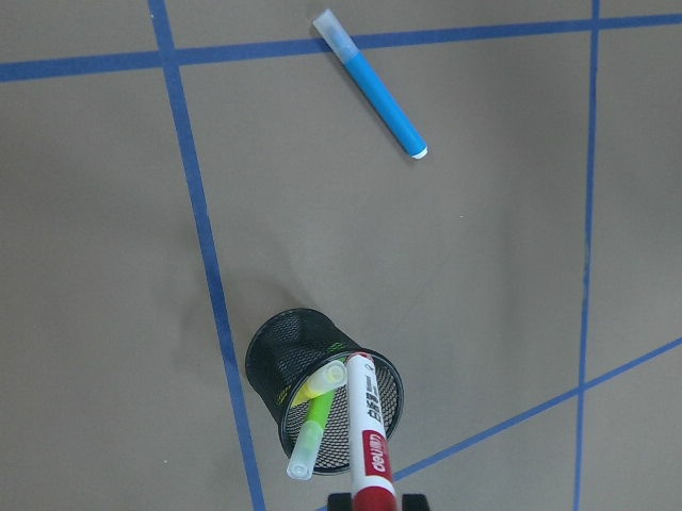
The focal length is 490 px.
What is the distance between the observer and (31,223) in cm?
30.8

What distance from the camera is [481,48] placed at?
425mm

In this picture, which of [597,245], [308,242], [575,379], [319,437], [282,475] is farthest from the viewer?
[575,379]

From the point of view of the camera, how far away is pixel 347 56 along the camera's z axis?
0.362 metres

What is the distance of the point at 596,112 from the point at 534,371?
0.924ft

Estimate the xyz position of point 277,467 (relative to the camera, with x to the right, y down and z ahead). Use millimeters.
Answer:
(-55, 182, 427)

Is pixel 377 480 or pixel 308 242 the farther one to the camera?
pixel 308 242

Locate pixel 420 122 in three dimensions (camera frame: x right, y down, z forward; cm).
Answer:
(6.7, -11.3, 41.5)

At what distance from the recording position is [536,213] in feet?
1.632

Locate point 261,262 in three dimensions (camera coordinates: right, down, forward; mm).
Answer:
(-61, 4, 380)

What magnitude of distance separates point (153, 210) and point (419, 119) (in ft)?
0.734

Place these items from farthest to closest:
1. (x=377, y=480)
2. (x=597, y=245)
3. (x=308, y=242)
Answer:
(x=597, y=245)
(x=308, y=242)
(x=377, y=480)

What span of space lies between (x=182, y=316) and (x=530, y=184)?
0.345 m

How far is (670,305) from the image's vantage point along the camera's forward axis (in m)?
0.641

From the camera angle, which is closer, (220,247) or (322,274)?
(220,247)

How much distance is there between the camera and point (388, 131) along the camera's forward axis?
403mm

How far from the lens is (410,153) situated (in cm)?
40.7

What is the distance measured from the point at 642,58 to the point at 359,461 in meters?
0.533

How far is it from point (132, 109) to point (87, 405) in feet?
0.676

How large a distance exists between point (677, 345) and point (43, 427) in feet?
2.412

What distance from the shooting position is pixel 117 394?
0.354 m

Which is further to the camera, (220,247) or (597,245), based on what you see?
(597,245)

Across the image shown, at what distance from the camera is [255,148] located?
358mm
